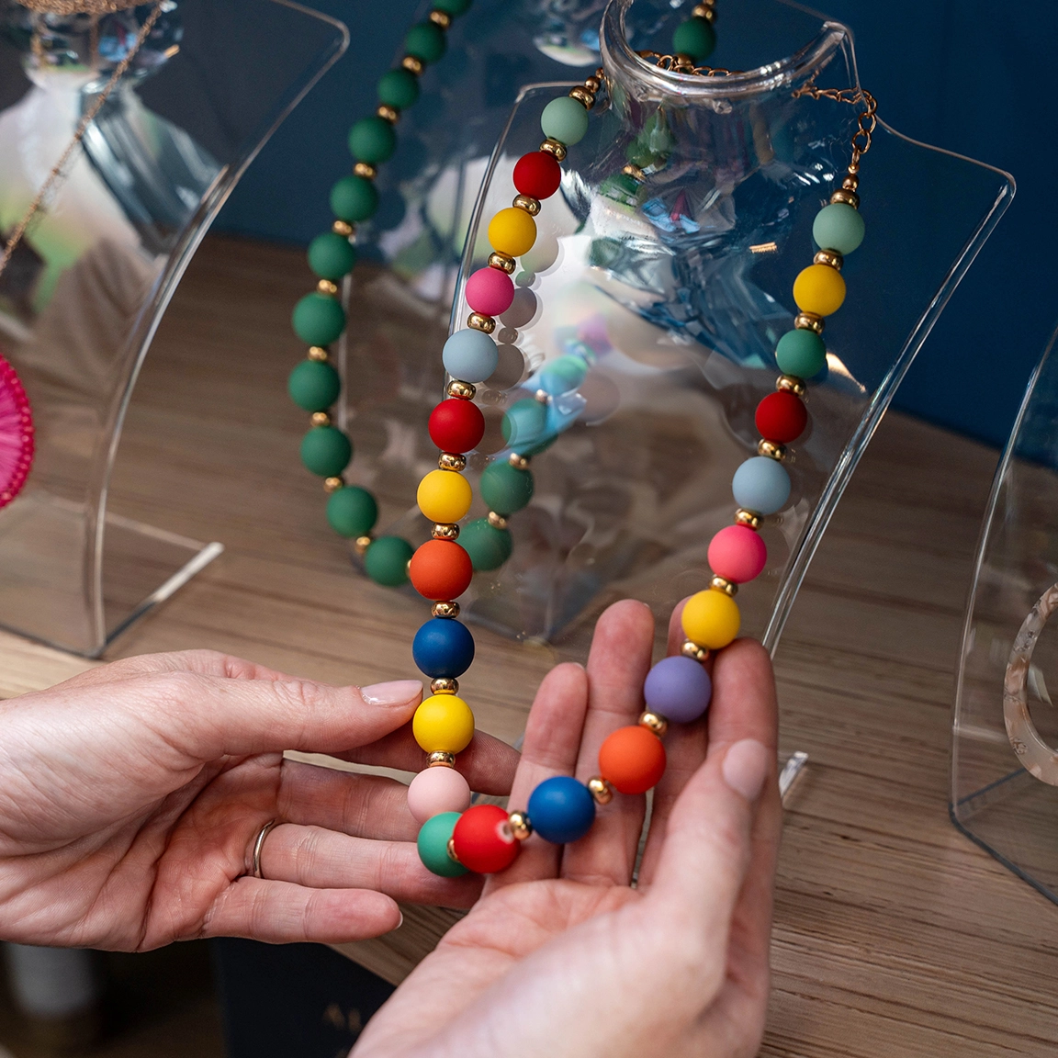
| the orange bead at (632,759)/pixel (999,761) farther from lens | pixel (999,761) |
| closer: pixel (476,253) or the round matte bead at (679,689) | round matte bead at (679,689) |
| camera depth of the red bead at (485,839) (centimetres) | 40 |
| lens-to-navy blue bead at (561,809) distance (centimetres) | 40 |
